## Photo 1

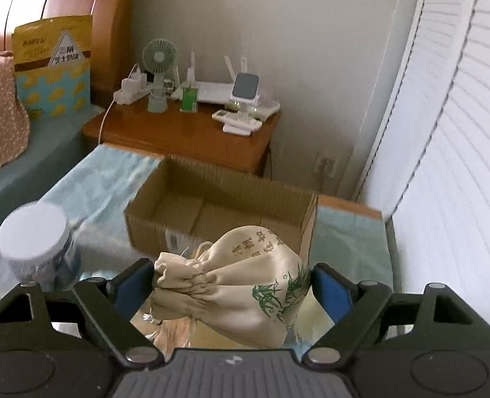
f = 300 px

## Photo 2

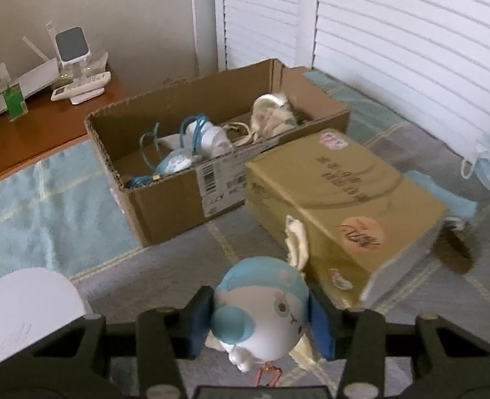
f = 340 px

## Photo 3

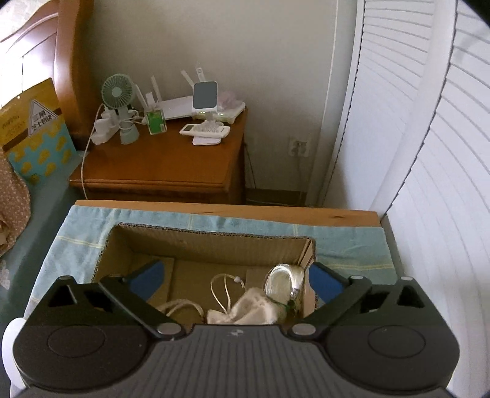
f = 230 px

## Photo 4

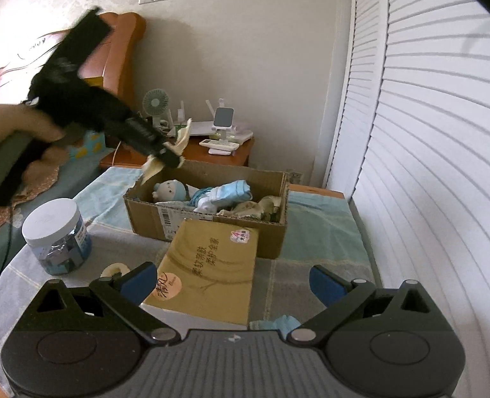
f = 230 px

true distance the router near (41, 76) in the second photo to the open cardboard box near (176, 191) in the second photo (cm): 66.3
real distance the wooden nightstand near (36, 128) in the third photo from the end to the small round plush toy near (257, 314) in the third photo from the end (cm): 62.6
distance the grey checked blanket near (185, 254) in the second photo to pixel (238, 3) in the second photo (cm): 73.5
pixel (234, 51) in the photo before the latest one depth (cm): 59.6
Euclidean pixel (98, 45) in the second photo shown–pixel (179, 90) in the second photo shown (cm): 63.5
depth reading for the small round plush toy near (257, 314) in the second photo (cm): 11.9
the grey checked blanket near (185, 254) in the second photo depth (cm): 26.9
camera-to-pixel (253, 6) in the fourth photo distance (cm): 71.5
